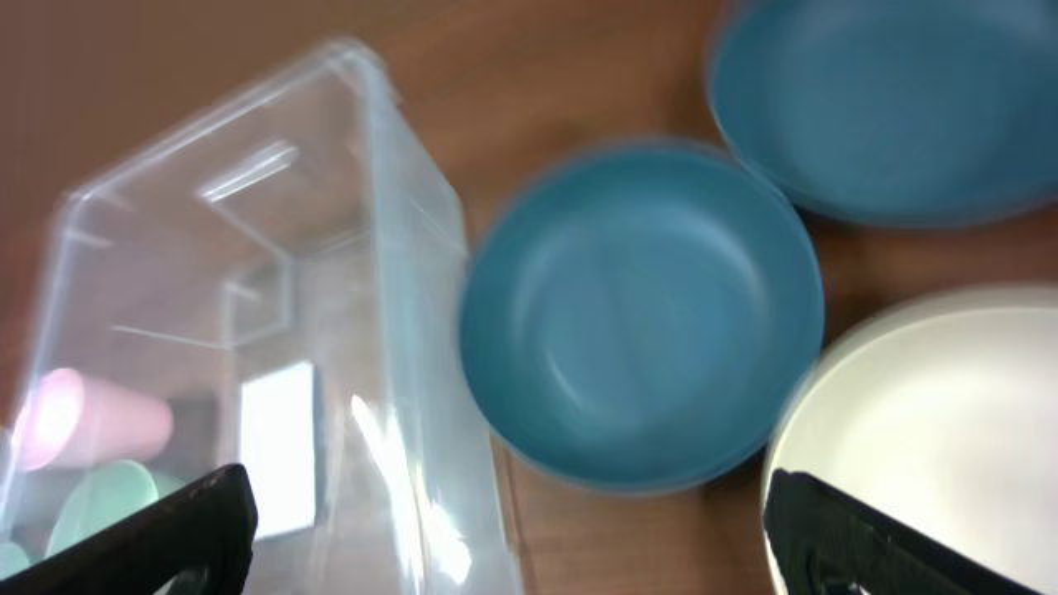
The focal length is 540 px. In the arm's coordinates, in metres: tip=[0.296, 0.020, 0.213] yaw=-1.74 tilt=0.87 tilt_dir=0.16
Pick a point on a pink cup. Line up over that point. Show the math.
Pink cup: pixel (90, 422)
Going straight down, the gripper lands at: (674, 502)
Error right in the image ≈ -0.387 m
Error up in the image ≈ 0.051 m
Image right, in the arm's axes = (cos(yaw), sin(yaw)) = (cos(-1.74), sin(-1.74)) = (-0.168, -0.986)
Image up, in the arm's axes = (-sin(yaw), cos(yaw)) = (0.986, -0.168)
Move = error right · image right + error up · image up = -0.387 · (-0.168, -0.986) + 0.051 · (0.986, -0.168) = (0.115, 0.373) m
New position = tip + move = (0.296, 0.020) + (0.115, 0.373) = (0.411, 0.393) m
Length of the move = √(0.115² + 0.373²) = 0.390 m
Lined up to begin with (within 0.02 m)? 0.390 ≥ 0.02, so no
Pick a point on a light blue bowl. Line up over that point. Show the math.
Light blue bowl: pixel (640, 321)
Going straight down, the gripper lands at: (674, 502)
Error right in the image ≈ -0.011 m
Error up in the image ≈ 0.106 m
Image right, in the arm's axes = (cos(yaw), sin(yaw)) = (cos(-1.74), sin(-1.74)) = (-0.168, -0.986)
Image up, in the arm's axes = (-sin(yaw), cos(yaw)) = (0.986, -0.168)
Move = error right · image right + error up · image up = -0.011 · (-0.168, -0.986) + 0.106 · (0.986, -0.168) = (0.106, -0.007) m
New position = tip + move = (0.296, 0.020) + (0.106, -0.007) = (0.402, 0.013) m
Length of the move = √(0.106² + (-0.007)²) = 0.106 m
Lined up to begin with (within 0.02 m)? 0.106 ≥ 0.02, so no
